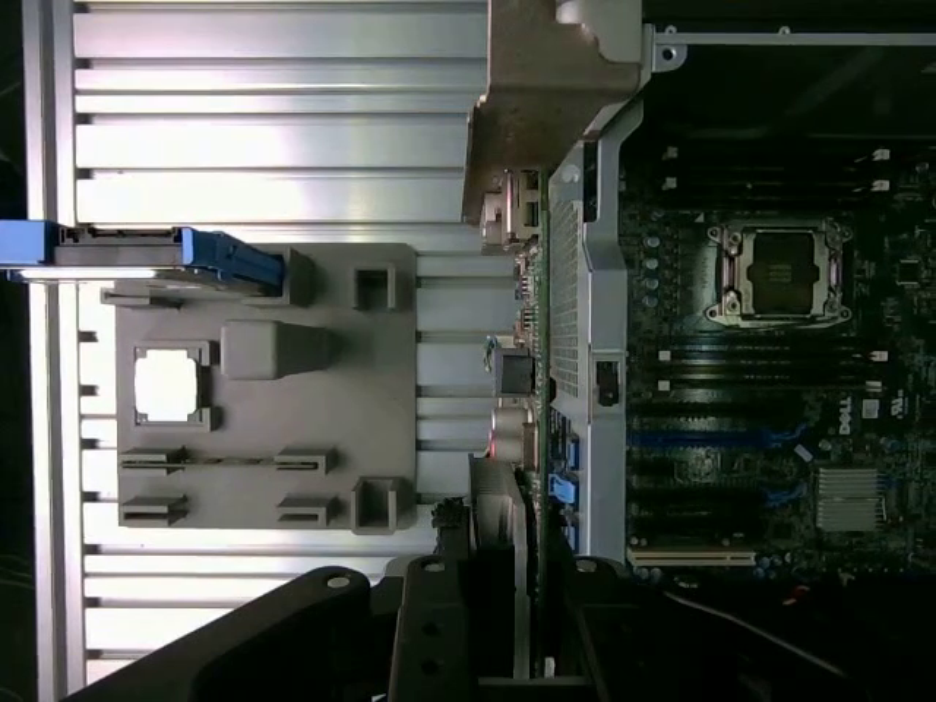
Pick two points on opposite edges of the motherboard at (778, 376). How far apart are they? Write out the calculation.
True span ≈ 30.5 cm
Opposite edges: (778, 141), (778, 576)
Span in the image = 576 − 141 = 435 px
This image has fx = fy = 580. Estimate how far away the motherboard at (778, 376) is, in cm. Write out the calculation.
Depth = focal length × true span / span in the image = 580 × 30.5 / 435 = 40.7 cm
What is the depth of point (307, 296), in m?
0.407
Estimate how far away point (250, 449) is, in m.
0.417
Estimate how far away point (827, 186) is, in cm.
39.4
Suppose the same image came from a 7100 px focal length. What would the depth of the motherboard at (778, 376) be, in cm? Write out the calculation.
Depth = focal length × true span / span in the image = 7100 × 30.5 / 435 = 497.8 cm
